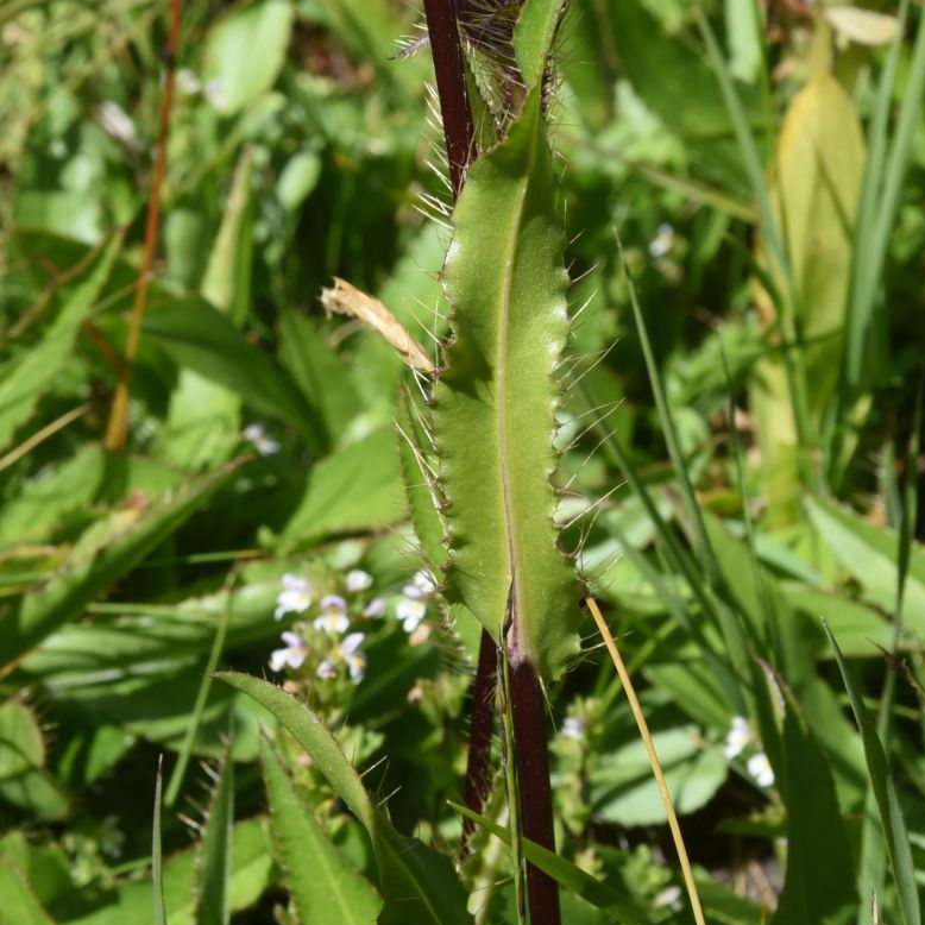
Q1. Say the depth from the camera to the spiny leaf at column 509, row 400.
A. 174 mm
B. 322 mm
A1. B

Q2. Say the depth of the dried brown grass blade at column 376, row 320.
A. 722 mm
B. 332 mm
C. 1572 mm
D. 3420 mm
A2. B

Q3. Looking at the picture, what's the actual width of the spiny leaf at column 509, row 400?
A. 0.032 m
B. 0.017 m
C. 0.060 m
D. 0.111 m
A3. B

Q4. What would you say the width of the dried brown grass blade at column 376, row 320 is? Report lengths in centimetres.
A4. 0.4 cm.

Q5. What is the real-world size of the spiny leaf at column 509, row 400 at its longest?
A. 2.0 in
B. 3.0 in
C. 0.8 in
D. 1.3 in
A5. B

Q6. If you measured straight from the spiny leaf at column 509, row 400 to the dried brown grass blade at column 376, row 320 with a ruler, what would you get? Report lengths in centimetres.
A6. 2.4 cm.

